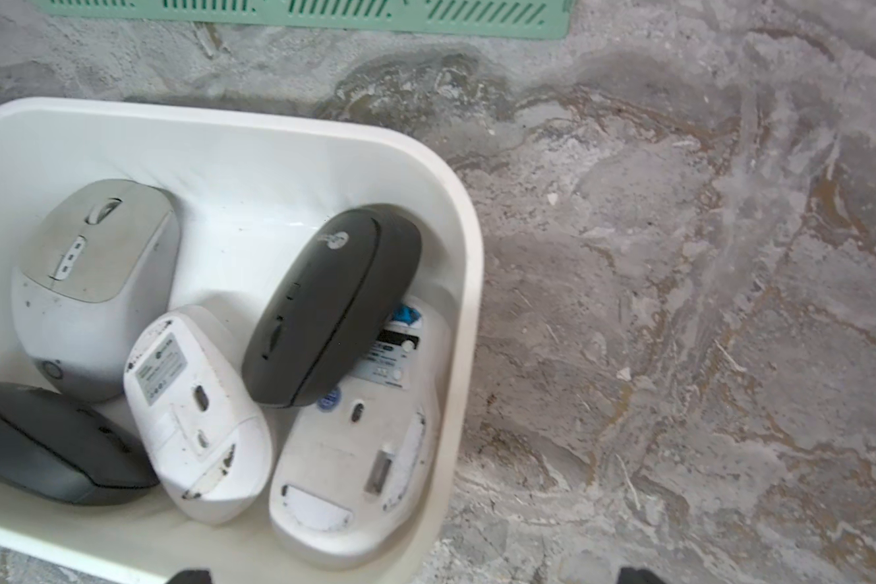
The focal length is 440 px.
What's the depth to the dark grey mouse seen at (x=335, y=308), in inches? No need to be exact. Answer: 7 inches
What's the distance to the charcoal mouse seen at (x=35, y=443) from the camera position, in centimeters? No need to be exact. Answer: 18 centimeters
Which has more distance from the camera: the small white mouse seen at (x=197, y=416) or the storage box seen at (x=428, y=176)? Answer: the small white mouse
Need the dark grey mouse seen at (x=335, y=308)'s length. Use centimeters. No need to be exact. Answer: 9 centimeters
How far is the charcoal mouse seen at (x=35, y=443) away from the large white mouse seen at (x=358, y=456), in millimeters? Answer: 128 millimeters
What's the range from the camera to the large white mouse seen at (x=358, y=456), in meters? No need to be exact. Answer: 0.17 meters
